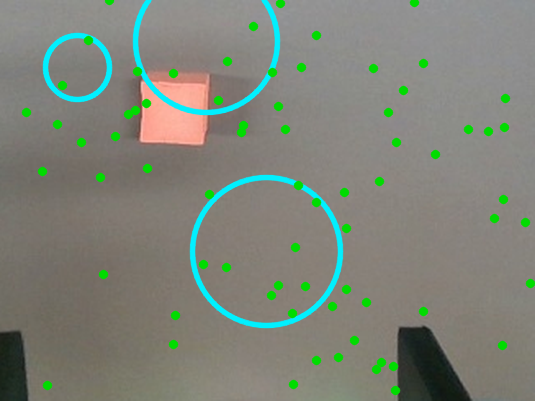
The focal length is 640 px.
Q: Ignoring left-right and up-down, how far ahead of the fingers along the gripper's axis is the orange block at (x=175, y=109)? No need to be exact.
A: roughly 439 mm
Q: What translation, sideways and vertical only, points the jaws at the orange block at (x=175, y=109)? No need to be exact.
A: 59 mm to the left; 8 mm up
